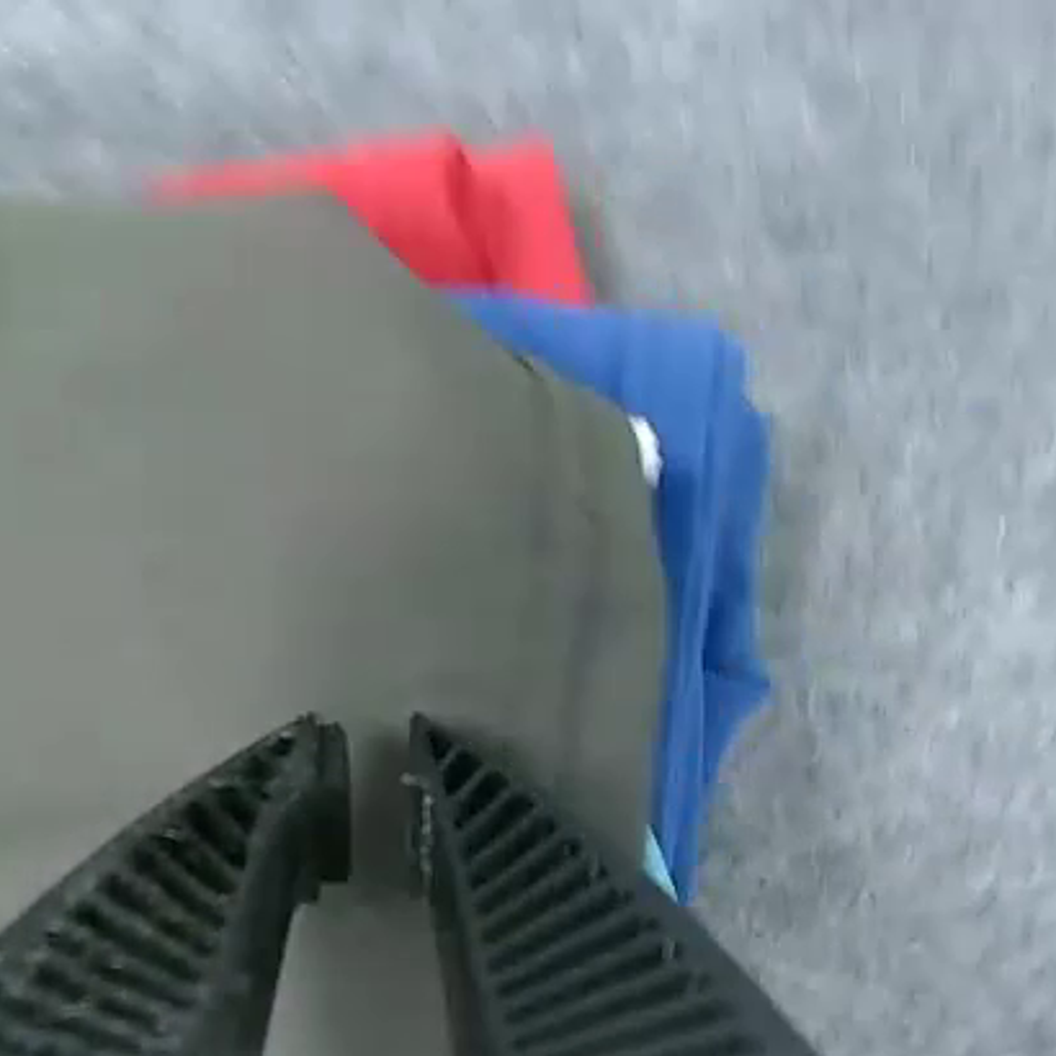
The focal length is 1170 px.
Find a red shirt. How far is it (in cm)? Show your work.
Location: (431, 194)
Endpoints: (181, 171), (574, 225)
Span in the image = √((574 - 181)² + (225 - 171)²) = 397 px
Physical span ≈ 7.6 cm
Distance from the camera = focal length · physical span / span in the image = 1170 · 7.6 / 397 = 22.4 cm
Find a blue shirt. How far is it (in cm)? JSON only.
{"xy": [701, 513], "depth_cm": 19.2}
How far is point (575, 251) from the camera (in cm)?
22.3
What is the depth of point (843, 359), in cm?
23.8
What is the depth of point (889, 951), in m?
0.24
